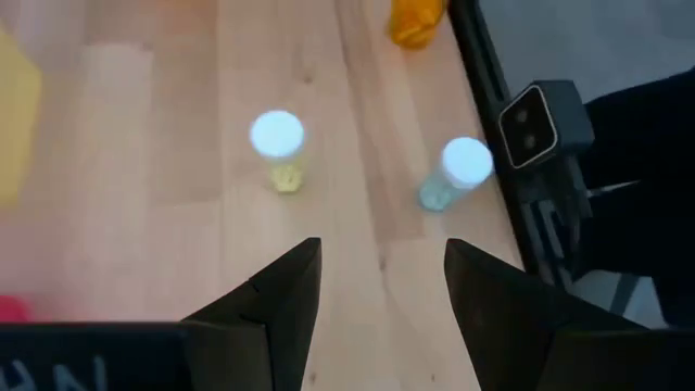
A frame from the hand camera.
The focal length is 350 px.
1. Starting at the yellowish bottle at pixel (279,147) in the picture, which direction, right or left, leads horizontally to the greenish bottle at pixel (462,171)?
right
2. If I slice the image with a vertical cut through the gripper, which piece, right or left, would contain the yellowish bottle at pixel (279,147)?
left
